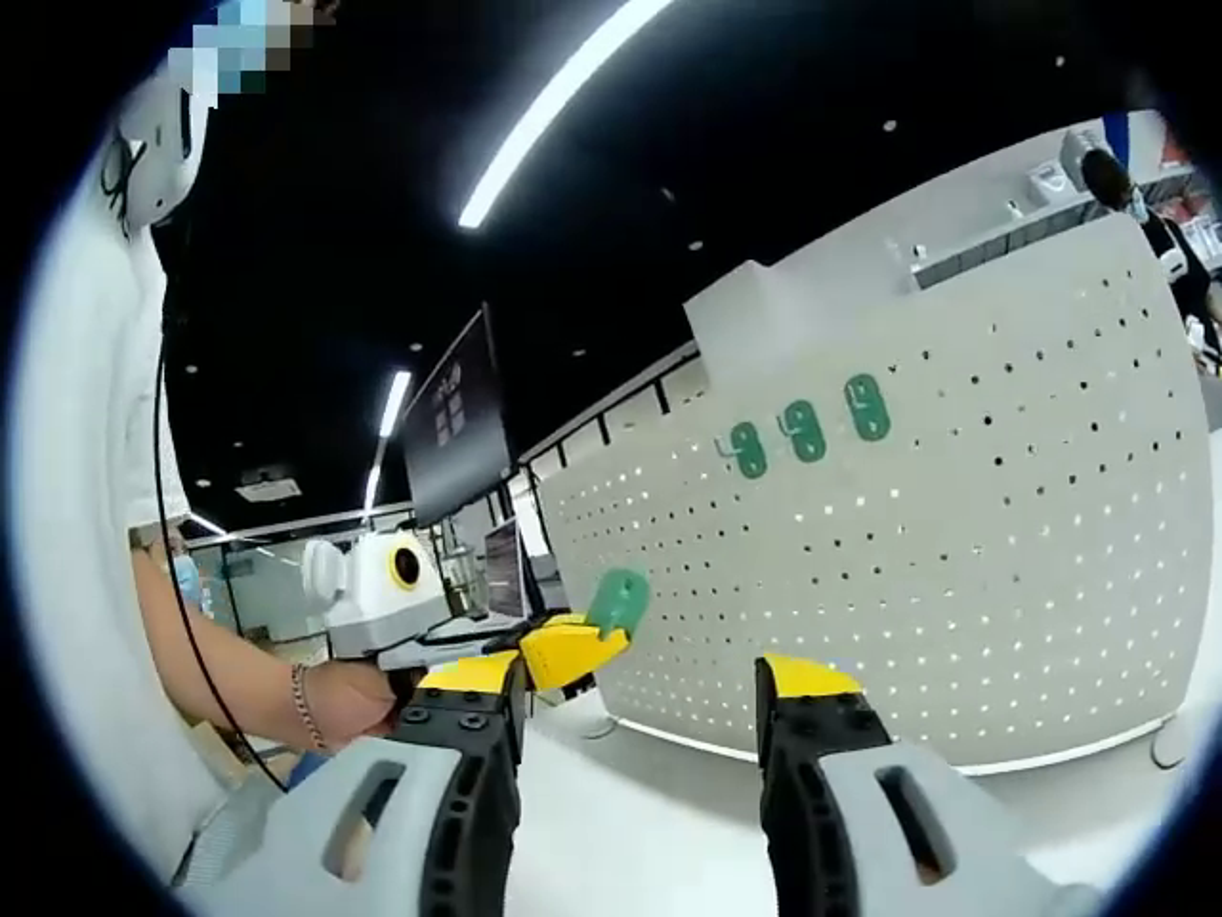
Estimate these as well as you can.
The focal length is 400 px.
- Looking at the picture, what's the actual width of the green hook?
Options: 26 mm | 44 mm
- 26 mm
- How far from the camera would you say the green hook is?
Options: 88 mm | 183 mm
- 183 mm
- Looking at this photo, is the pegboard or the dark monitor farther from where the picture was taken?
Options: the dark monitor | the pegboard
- the dark monitor
